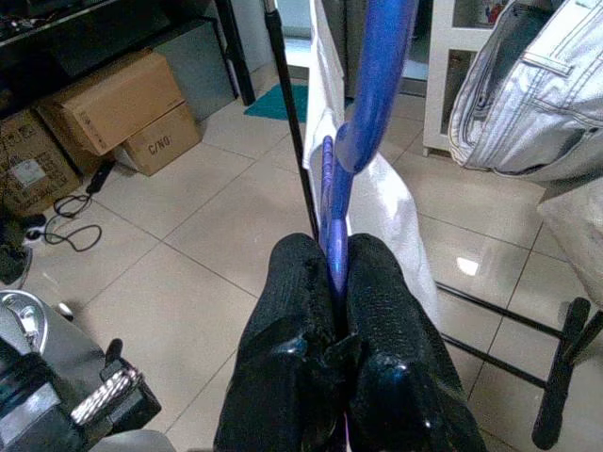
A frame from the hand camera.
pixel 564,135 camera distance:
43.0 cm.
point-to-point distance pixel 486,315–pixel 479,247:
21.7 cm.
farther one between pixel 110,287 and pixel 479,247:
Pixel 110,287.
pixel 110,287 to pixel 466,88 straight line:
122.9 cm.
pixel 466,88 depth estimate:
55.9 cm.
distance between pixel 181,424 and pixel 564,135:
97.5 cm.
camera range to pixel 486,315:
95.0 cm.
